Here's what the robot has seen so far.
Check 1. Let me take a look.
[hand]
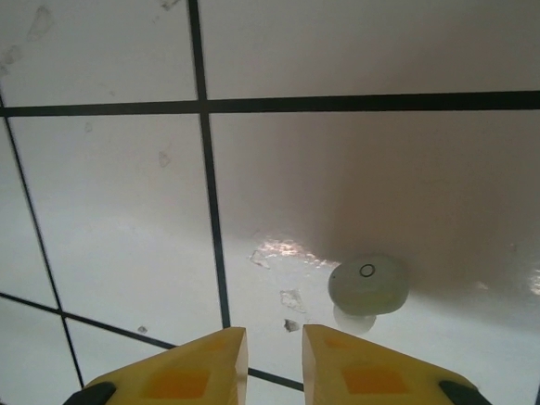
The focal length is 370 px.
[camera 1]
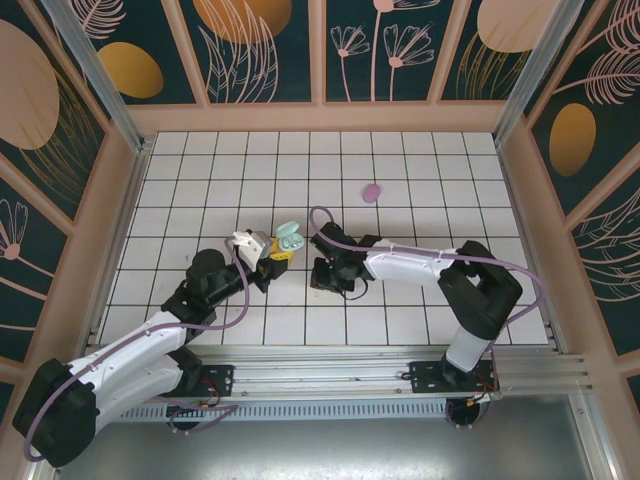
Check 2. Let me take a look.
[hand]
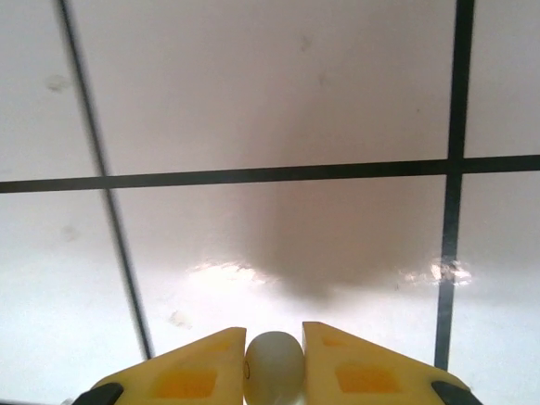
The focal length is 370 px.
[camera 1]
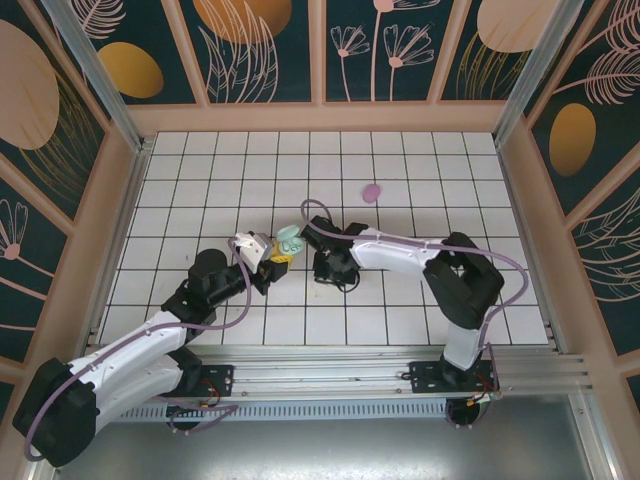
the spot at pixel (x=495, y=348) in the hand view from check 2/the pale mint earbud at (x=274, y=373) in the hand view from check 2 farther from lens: The spot at pixel (x=495, y=348) in the hand view from check 2
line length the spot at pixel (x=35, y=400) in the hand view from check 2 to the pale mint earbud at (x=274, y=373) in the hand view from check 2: 0.14m
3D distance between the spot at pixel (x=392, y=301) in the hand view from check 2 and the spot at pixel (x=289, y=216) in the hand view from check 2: 0.04m
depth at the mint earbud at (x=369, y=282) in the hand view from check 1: 0.10m
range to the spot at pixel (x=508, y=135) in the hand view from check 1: 0.08m
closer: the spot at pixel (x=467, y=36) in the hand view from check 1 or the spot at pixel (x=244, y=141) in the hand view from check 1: The spot at pixel (x=467, y=36) in the hand view from check 1
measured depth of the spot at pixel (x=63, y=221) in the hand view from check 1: 0.16m
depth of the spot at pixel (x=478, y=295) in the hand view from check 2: 0.10m
